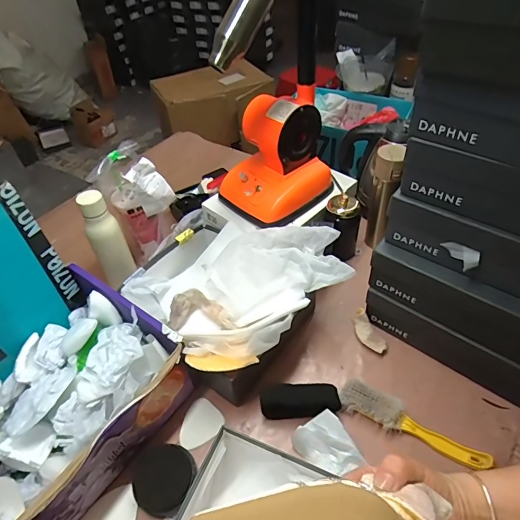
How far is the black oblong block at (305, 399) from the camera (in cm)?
65.3
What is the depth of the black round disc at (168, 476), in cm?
58.8
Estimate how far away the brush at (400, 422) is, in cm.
61.8
